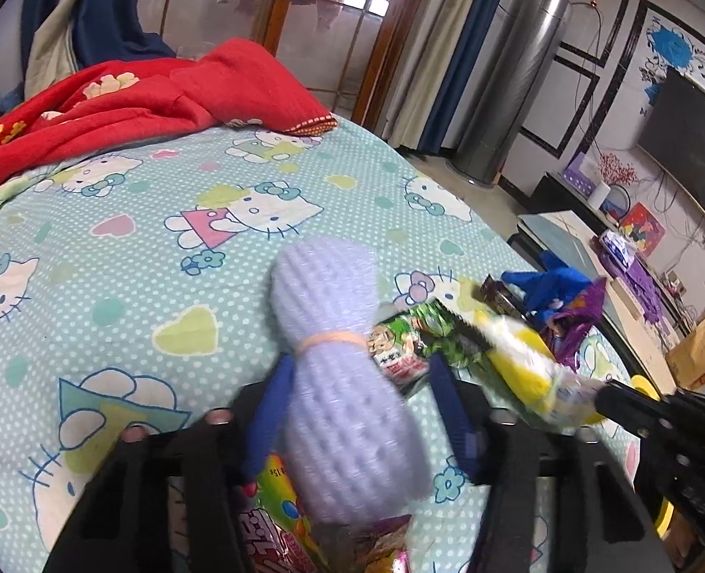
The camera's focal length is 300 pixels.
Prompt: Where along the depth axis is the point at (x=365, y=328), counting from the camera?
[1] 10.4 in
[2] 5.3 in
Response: 2

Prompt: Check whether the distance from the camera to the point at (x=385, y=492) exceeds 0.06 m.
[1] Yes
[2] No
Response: 1

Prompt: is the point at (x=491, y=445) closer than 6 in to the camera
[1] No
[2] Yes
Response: 2

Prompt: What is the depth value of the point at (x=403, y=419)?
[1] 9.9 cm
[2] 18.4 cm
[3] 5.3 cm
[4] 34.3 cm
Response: 1

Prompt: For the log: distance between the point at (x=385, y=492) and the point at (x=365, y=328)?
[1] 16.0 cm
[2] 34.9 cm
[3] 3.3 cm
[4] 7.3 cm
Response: 4

